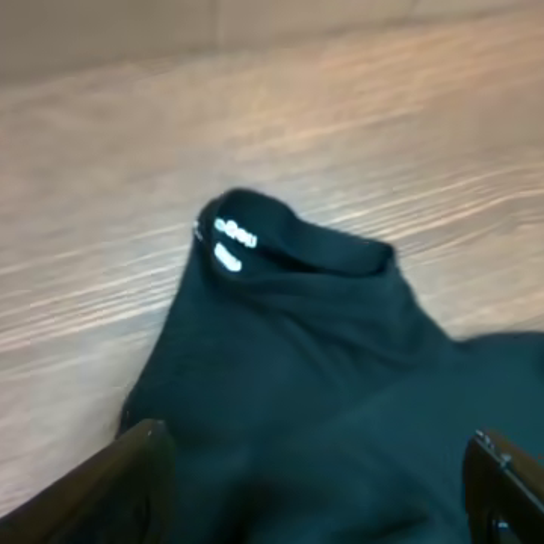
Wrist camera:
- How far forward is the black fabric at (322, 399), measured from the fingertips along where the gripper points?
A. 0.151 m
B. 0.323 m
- A
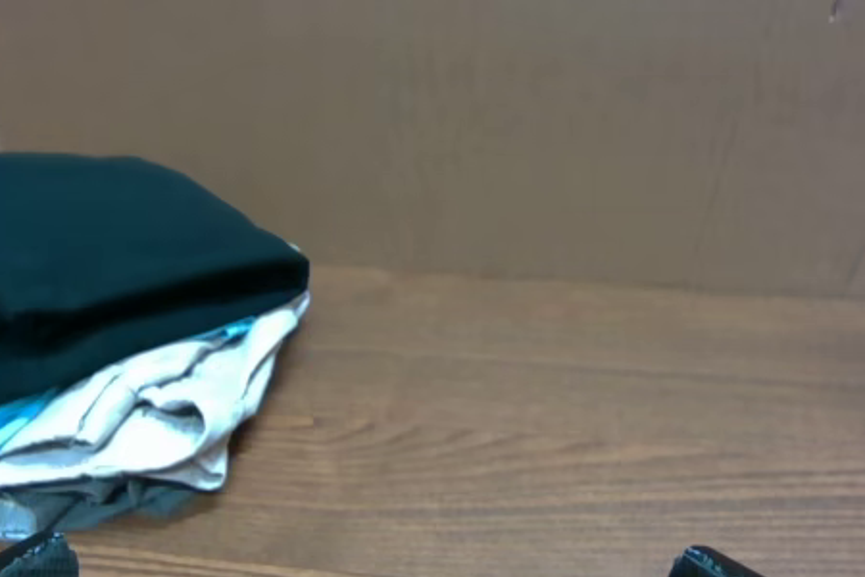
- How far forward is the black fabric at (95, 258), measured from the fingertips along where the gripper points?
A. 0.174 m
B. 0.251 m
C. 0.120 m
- B
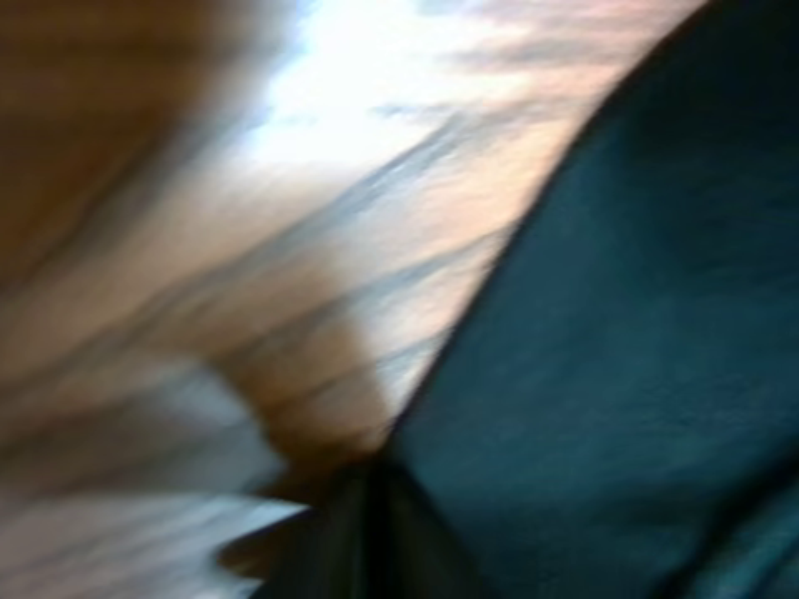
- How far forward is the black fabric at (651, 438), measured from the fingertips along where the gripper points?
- 0.020 m
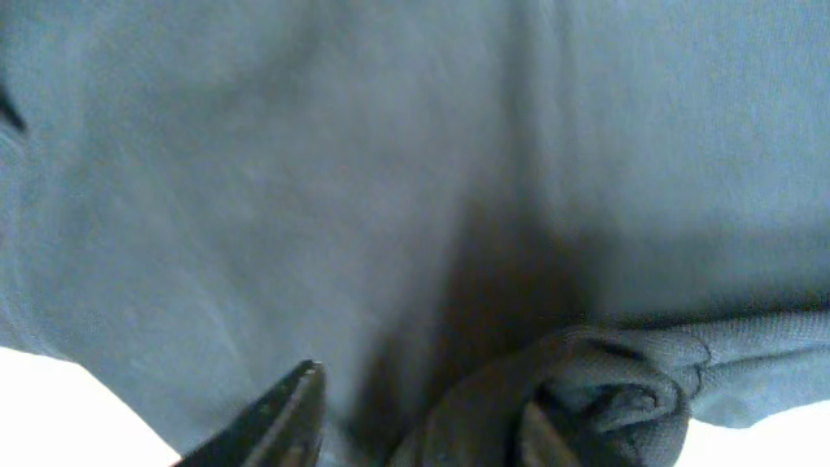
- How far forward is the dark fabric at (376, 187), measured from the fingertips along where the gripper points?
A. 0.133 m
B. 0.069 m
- B
